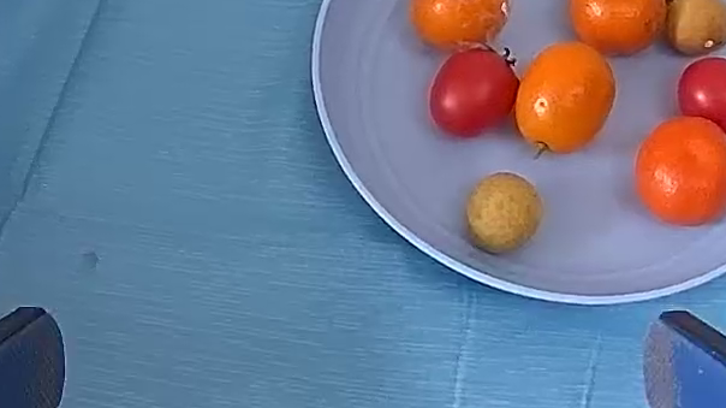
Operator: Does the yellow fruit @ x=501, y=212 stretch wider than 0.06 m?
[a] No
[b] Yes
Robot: [a]
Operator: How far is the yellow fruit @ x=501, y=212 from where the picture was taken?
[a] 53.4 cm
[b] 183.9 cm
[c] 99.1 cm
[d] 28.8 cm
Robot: [d]
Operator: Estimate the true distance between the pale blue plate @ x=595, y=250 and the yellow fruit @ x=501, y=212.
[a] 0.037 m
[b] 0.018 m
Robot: [a]
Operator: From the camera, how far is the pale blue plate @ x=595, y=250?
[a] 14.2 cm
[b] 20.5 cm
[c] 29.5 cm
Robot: [c]
